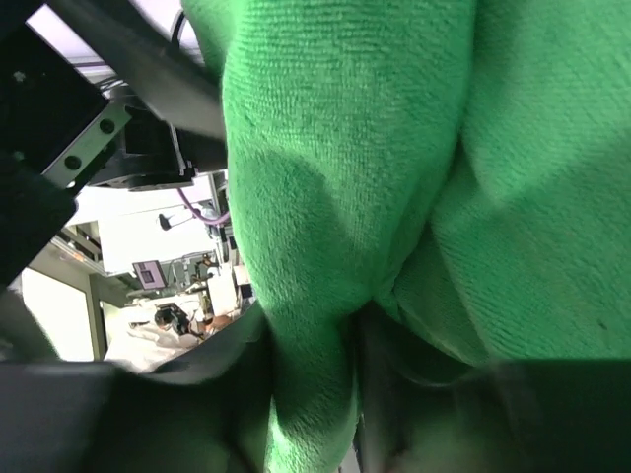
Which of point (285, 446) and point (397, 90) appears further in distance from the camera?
point (285, 446)

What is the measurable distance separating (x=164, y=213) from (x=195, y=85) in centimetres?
301.7

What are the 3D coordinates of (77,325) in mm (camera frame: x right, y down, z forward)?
(-2370, 832, 3743)

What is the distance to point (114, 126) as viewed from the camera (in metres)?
0.16

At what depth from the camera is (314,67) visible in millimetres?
80

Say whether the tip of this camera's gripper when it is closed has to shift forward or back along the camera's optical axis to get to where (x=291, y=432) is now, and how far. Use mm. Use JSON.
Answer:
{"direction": "back", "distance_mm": 33}

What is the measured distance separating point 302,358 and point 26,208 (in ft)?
0.39

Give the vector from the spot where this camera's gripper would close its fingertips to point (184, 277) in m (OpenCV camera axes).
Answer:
(-1.054, 0.268, 2.876)

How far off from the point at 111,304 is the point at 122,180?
14.061 ft

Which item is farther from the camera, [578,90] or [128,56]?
[128,56]

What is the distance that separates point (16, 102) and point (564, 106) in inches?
7.03

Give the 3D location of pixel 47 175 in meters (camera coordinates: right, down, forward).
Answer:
(-0.106, -0.025, 0.149)

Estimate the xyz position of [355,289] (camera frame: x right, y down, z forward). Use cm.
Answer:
(1.0, 1.3, 10.4)

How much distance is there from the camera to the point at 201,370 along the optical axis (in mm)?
67

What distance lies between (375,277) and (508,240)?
0.117ft

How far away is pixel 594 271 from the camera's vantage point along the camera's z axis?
0.07 m

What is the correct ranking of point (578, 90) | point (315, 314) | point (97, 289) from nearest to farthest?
point (578, 90), point (315, 314), point (97, 289)

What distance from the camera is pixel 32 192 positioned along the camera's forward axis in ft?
0.46

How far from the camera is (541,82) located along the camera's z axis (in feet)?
0.24

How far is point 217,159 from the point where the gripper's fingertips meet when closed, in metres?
0.26

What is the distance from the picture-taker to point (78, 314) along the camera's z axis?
12.435ft

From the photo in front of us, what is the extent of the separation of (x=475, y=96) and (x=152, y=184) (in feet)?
1.03

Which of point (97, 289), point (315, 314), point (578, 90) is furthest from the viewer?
point (97, 289)

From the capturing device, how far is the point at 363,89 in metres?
0.08

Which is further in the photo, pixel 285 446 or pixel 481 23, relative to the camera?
pixel 285 446

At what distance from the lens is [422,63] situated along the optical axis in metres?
0.08

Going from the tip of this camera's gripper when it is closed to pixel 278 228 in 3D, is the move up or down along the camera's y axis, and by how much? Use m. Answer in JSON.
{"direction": "up", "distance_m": 0.022}
